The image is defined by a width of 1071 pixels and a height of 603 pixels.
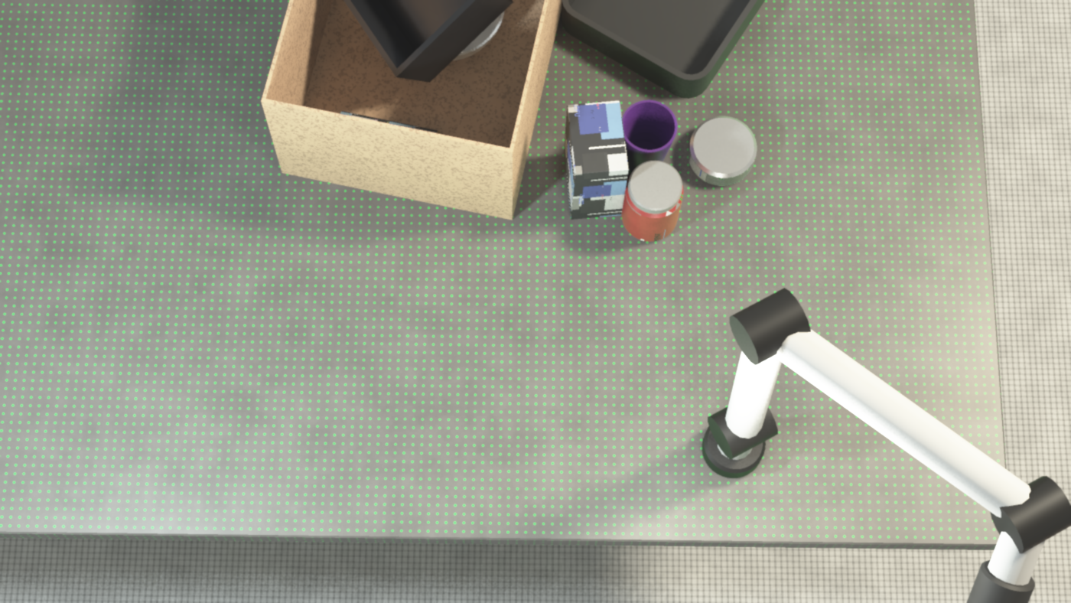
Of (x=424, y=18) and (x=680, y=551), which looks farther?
(x=680, y=551)

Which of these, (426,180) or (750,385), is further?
(426,180)

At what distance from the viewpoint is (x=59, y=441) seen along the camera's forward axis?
2.35m

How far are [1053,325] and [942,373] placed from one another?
108.9 centimetres

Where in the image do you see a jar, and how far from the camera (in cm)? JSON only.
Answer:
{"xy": [652, 200], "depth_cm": 233.8}

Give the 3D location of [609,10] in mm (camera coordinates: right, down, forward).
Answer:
(97, -382, 2535)

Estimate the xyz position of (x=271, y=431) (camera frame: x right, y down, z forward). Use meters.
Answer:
(-0.322, 0.159, 2.352)

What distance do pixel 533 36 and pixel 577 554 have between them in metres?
1.07

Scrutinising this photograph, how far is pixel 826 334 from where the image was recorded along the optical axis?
94.54 inches

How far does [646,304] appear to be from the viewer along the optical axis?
2.41 metres

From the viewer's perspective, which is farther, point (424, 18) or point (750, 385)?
point (424, 18)

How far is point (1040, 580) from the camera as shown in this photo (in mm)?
3253

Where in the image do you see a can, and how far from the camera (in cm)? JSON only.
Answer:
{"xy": [722, 151], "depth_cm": 243.9}

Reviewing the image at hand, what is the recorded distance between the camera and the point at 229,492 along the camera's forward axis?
232.8 centimetres

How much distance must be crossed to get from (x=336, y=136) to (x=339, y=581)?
3.771 ft

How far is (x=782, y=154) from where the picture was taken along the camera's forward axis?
2.48m

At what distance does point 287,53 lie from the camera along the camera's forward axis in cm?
232.0

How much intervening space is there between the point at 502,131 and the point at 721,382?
0.43m

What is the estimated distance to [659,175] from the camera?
92.45 inches
